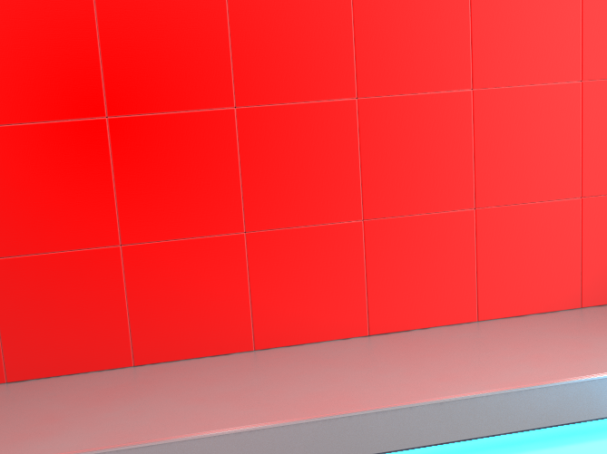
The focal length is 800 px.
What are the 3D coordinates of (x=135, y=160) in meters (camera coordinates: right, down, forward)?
(-0.65, -0.26, 3.10)

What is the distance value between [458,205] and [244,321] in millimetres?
1033

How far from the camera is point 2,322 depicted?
305 centimetres

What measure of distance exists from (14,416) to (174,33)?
153cm

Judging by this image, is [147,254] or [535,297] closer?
[147,254]

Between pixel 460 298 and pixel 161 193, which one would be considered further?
pixel 460 298

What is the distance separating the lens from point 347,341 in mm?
3391

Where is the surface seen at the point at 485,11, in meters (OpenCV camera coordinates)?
(0.74, -0.88, 3.38)

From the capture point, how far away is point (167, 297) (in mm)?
3203

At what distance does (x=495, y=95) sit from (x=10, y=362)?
7.41ft

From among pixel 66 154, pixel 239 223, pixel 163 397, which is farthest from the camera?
pixel 239 223

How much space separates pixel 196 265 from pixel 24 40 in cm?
107

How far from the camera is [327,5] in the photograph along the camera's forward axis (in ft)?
10.5

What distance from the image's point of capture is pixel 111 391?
2.94 metres

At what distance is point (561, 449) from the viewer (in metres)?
2.83

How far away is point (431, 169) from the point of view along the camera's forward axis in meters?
3.41

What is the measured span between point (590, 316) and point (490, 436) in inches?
34.8

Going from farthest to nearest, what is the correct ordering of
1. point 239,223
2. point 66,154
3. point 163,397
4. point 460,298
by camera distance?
point 460,298 → point 239,223 → point 66,154 → point 163,397

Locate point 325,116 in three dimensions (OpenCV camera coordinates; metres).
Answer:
(0.09, -0.44, 3.27)

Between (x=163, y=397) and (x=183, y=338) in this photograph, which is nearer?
(x=163, y=397)

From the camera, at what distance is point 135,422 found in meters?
2.62

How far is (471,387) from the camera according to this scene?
2777mm

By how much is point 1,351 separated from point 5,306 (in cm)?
18
